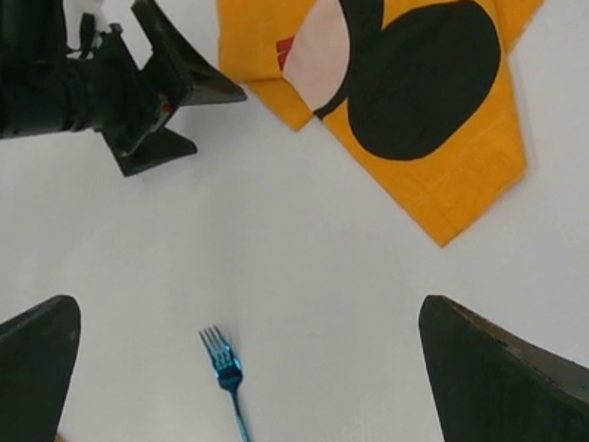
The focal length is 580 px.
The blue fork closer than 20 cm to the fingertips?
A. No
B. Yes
A
